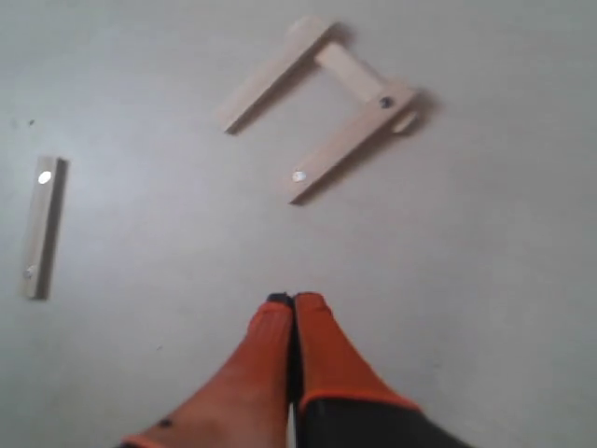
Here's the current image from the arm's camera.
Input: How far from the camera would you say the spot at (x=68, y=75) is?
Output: 38.1 centimeters.
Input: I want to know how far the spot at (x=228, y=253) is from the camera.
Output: 31.3 centimeters.
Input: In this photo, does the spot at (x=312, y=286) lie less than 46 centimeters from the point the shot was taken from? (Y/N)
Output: Y.
